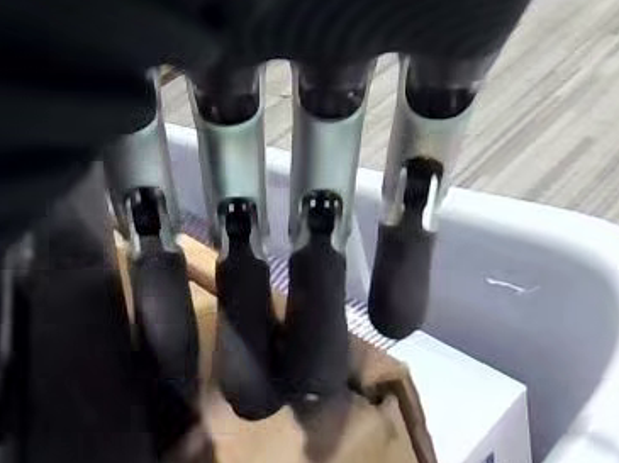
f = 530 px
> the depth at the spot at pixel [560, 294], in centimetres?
22.6 centimetres or so.
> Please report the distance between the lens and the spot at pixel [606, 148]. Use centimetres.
Maybe 103.8 centimetres.
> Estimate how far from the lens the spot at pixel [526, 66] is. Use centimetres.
131.8 centimetres from the camera.
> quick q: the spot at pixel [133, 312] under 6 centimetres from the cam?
no
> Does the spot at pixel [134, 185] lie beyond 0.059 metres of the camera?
yes
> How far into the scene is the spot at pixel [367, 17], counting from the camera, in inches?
About 2.7 inches from the camera.
